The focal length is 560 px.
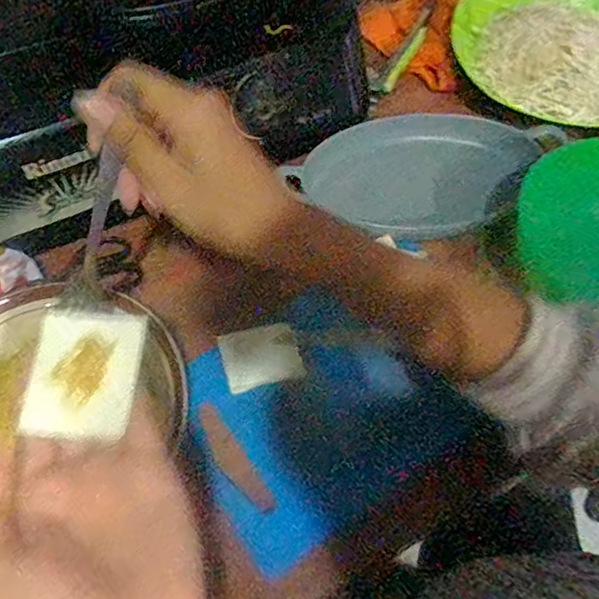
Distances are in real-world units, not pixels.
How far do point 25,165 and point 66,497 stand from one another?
0.273 m

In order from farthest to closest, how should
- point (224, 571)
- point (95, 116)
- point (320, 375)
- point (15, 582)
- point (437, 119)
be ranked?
point (437, 119) → point (320, 375) → point (224, 571) → point (95, 116) → point (15, 582)

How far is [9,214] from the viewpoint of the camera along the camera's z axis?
0.405 meters

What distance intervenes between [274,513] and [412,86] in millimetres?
437

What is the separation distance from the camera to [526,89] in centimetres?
55.0

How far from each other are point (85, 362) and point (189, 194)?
94 millimetres

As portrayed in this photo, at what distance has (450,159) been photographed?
52.2 cm

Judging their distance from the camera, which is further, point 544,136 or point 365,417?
point 544,136

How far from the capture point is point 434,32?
1.886 feet

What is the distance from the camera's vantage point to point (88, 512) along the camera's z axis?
8.80 inches

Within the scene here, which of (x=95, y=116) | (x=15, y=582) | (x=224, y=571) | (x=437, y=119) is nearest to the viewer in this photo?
(x=15, y=582)

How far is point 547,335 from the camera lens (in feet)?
1.004

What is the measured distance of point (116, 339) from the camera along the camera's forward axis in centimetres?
26.1

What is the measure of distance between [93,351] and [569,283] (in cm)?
44.6

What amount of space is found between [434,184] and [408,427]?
0.253 meters

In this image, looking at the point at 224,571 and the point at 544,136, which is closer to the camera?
the point at 224,571

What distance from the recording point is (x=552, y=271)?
1.789 ft

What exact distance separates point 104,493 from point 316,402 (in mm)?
187

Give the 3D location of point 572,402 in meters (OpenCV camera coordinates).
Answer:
(0.138, 0.051, 0.305)

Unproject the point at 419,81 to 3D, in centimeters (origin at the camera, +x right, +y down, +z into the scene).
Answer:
(12.2, -22.6, 57.8)

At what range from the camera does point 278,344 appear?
41.1cm

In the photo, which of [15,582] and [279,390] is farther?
[279,390]

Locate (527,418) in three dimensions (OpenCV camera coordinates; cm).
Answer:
(11.8, 6.2, 31.3)
